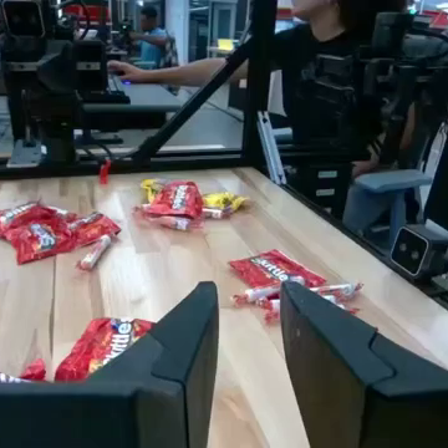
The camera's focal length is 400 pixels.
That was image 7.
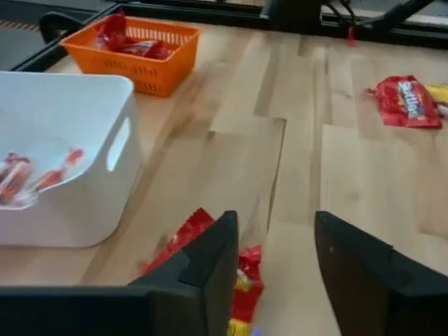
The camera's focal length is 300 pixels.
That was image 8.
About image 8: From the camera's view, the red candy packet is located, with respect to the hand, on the right.
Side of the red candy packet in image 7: left.
